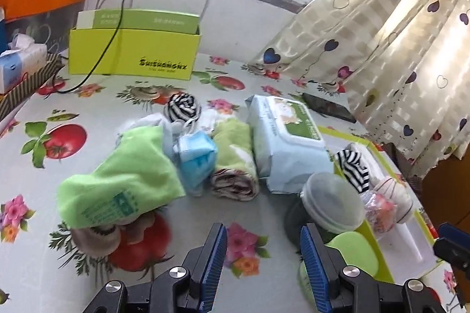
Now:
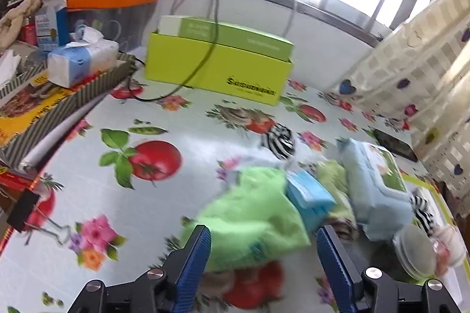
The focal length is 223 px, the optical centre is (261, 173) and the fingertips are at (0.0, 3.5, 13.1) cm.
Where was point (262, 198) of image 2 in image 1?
[131, 151]
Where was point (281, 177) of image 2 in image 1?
[155, 131]
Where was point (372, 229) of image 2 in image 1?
[274, 180]
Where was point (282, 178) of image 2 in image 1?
[156, 131]
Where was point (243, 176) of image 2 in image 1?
[123, 138]
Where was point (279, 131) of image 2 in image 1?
[180, 98]
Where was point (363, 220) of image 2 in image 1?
[267, 173]
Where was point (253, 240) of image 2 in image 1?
[117, 192]
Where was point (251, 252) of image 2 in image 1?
[116, 204]
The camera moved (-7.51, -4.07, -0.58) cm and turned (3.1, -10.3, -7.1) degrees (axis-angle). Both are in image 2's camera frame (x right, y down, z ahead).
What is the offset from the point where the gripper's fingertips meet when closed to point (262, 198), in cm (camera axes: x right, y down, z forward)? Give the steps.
Same point in image 1: (131, 151)
Lens distortion: too large to triangulate
Depth by eye ≈ 18.2 cm
Right of the camera = (x - centre x) · depth / focal length = (262 - 261) · 18.2 / 223 = 0.1 cm
Down from the camera = (y - centre y) · depth / focal length = (198 - 173) · 18.2 / 223 = 2.0 cm
Offset = (right, down, depth) - fingertips = (0.1, 2.0, 18.2) - (0.0, 3.5, 13.1) = (0.1, -1.5, 5.1) cm
Is that point where the fingertips would close? no
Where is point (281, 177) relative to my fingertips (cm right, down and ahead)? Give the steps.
Same point in image 1: (155, 131)
Lens distortion: too large to triangulate
Depth by eye ≈ 19.9 cm
Right of the camera = (x - centre x) · depth / focal length = (281 - 261) · 19.9 / 223 = 1.8 cm
Down from the camera = (y - centre y) · depth / focal length = (177 - 173) · 19.9 / 223 = 0.4 cm
Offset = (right, down, depth) - fingertips = (1.8, 0.4, 19.9) - (0.0, 3.5, 13.1) = (1.8, -3.1, 6.8) cm
Is that point where the fingertips would close? no
